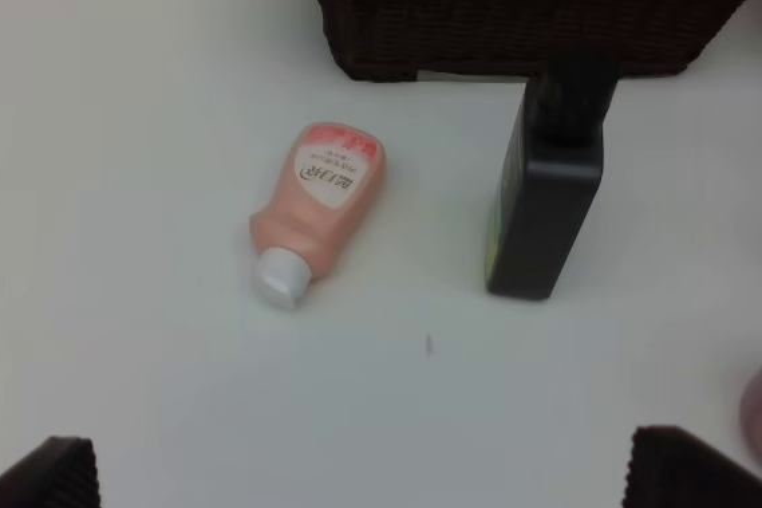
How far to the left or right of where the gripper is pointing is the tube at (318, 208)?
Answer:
left 1.3 centimetres
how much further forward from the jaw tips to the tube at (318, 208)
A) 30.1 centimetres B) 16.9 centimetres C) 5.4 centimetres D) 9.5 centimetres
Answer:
A
